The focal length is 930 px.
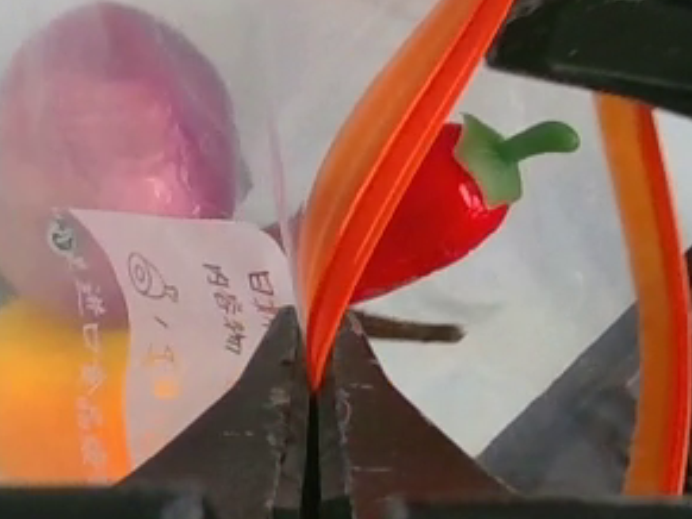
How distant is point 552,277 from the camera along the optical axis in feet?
1.688

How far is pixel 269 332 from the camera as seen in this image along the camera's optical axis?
13.3 centimetres

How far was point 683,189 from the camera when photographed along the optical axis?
1.947 ft

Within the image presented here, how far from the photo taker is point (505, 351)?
0.485 m

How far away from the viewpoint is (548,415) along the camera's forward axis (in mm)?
493

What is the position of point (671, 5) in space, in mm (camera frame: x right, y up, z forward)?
(62, 48, 176)

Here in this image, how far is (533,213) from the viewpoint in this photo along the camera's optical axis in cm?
51.8

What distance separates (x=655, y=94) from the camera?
18.6 centimetres

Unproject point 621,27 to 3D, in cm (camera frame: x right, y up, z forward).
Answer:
(5.3, 4.5, 17.8)

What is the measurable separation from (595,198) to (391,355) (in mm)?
179

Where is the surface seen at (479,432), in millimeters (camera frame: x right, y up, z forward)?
(64, -83, 466)

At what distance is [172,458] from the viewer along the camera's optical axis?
0.087m

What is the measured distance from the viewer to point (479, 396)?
47.0cm
